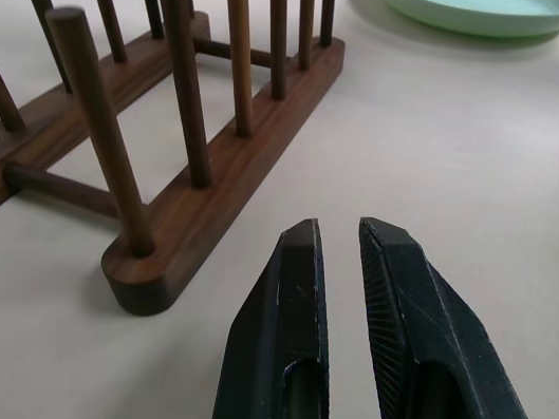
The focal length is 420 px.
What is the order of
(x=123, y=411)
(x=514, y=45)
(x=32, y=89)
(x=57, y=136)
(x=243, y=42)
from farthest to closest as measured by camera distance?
(x=514, y=45), (x=32, y=89), (x=57, y=136), (x=243, y=42), (x=123, y=411)

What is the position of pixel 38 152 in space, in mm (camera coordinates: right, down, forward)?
(-110, -26, 195)

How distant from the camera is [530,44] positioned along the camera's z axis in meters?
0.318

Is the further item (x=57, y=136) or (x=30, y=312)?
(x=57, y=136)

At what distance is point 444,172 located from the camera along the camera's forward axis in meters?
0.206

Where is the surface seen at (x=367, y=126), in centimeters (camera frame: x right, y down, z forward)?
(5.0, -4.8, 23.4)

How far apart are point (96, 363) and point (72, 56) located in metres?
0.093

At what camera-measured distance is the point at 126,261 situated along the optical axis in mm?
140

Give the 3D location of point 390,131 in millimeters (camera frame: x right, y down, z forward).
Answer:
(62, -44, 231)

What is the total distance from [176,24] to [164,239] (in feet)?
0.230

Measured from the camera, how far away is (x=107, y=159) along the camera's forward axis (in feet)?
0.384

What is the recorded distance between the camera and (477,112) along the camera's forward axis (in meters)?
0.247

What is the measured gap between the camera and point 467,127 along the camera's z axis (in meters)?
0.235

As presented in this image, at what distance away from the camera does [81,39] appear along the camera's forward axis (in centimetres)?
9.4

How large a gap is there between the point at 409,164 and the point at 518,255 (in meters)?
0.068

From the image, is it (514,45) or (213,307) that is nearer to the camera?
(213,307)

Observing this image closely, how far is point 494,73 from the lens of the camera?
28.3cm

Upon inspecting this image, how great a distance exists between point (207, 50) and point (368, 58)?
0.370 feet

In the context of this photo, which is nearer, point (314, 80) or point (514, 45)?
point (314, 80)

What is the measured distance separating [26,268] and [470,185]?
19.6cm

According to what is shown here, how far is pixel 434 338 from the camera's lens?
2.42 inches

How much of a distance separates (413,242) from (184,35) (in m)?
0.092

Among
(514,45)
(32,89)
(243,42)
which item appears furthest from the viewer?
(514,45)
